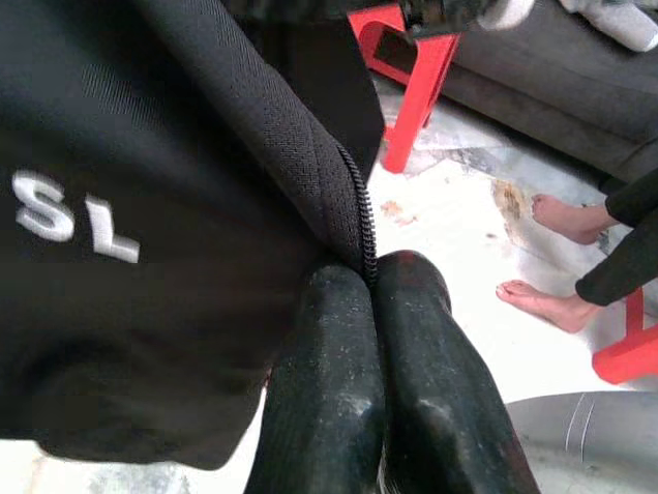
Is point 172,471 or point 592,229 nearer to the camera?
point 172,471

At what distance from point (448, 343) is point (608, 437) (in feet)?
0.898

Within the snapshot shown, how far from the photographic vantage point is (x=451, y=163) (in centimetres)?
134.3

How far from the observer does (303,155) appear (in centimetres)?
8.0

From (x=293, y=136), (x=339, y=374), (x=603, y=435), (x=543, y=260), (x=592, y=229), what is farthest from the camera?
(x=543, y=260)

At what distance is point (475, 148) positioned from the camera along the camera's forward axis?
142.4cm

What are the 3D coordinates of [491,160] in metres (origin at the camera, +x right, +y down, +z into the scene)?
(0.556, -0.297, 1.413)

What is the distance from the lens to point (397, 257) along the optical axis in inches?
3.31

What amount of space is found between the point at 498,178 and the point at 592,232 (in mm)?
420

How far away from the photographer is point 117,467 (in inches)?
27.35

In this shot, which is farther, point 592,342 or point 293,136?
point 592,342

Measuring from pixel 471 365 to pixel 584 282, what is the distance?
1080 mm

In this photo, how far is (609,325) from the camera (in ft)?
3.660

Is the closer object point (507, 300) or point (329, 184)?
point (329, 184)

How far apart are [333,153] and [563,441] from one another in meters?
0.300

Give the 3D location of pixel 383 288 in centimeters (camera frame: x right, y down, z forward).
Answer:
(1.0, 0.8, 7.7)

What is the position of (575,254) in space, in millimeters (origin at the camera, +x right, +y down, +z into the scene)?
(753, 22, 1257)

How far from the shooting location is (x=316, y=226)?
0.275 ft

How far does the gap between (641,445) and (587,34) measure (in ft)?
4.060

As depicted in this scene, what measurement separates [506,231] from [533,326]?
1.007 feet

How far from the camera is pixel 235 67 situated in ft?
0.256

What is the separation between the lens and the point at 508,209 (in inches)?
50.91

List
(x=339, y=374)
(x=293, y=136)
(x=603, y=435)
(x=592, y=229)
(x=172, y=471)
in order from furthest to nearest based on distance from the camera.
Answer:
(x=592, y=229) → (x=172, y=471) → (x=603, y=435) → (x=293, y=136) → (x=339, y=374)
